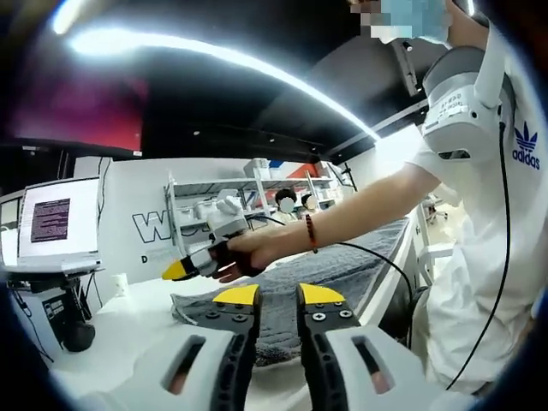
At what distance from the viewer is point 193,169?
3057mm

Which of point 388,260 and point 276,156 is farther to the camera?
point 276,156

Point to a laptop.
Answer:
[55, 224]

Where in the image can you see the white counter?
(128,330)

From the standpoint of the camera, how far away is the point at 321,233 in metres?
0.285

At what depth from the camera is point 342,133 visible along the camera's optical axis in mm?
4434

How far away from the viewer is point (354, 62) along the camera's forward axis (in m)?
2.085

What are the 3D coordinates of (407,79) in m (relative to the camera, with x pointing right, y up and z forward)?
(2.828, 2.756, 2.413)

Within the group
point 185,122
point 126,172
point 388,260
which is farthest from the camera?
point 185,122

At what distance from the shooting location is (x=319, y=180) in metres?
4.423

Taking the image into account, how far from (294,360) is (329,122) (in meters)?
4.407

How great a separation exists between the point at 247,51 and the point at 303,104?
5.213 ft

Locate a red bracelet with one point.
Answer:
(310, 233)

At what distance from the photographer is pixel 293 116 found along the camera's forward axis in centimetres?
331.7

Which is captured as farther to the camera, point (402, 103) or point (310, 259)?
point (402, 103)

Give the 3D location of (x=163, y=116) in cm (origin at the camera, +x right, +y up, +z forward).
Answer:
(-178.8, 141.1, 220.5)

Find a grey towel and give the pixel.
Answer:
(330, 278)

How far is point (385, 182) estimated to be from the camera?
0.863 feet

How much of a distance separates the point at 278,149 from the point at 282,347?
4191 millimetres

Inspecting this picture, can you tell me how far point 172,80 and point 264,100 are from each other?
1.545 meters

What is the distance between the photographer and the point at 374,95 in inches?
119.59
